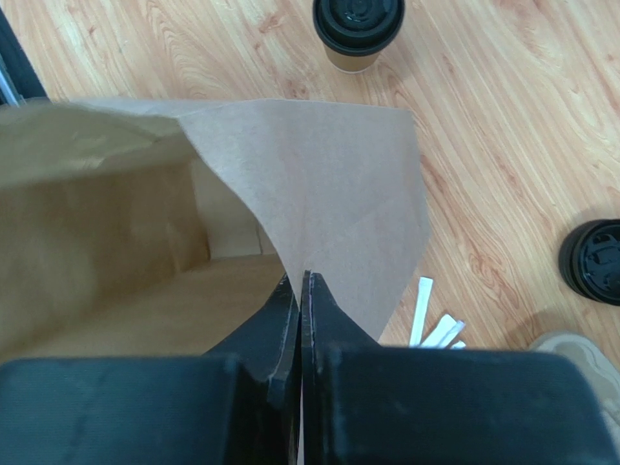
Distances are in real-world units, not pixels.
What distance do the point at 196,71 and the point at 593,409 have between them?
0.539 metres

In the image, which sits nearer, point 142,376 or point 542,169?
point 142,376

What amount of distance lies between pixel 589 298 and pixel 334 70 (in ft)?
1.251

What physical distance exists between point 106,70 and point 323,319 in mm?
531

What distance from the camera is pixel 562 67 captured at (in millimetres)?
484

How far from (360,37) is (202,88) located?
21.0cm

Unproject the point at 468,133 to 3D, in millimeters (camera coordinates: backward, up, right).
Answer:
(-490, 116, 186)

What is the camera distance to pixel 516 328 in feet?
1.603

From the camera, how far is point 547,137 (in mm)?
486

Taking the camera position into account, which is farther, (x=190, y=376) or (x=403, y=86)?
(x=403, y=86)

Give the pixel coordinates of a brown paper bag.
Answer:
(39,223)

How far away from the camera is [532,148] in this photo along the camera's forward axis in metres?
0.487

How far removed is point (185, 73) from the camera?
50.2 centimetres

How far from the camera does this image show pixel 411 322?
1.617 feet

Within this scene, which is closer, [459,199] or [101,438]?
[101,438]

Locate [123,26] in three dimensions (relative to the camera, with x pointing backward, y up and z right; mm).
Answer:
(-505, 254, -231)

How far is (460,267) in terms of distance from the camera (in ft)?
1.611

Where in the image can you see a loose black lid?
(612, 262)

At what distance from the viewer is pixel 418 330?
49.0 cm
